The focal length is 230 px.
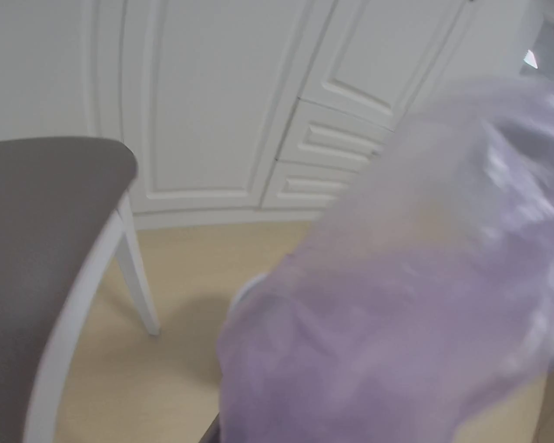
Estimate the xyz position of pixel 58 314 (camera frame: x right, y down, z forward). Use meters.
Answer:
(-0.117, 0.044, 0.081)

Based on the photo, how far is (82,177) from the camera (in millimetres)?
137

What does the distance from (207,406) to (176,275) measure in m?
0.347

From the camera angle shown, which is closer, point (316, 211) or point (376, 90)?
point (376, 90)

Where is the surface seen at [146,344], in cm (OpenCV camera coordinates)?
(-29.9, 26.9, 41.1)

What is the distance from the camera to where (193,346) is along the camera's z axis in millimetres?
446

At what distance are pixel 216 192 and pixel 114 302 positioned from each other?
1.365 ft

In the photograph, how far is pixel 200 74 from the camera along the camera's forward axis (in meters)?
0.425

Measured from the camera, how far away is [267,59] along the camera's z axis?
0.453m

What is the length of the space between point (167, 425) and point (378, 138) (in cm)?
98.7

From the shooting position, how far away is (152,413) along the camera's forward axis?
30.8 cm

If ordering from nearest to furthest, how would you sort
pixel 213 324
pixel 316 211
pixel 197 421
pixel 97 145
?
pixel 97 145, pixel 197 421, pixel 213 324, pixel 316 211

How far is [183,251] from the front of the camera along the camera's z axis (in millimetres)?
641

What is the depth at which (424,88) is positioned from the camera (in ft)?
2.101

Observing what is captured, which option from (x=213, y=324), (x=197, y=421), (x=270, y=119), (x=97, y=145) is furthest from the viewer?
(x=270, y=119)

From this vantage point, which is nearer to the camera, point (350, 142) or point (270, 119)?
point (270, 119)

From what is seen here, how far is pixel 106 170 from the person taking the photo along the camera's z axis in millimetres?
154

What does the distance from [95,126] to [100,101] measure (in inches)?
2.23

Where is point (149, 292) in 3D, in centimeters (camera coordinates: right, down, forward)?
(-21.7, 11.4, 33.3)

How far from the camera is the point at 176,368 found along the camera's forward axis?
1.299 ft

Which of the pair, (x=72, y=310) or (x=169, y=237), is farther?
(x=169, y=237)

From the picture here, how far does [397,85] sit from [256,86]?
439 mm

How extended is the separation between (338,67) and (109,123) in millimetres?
544
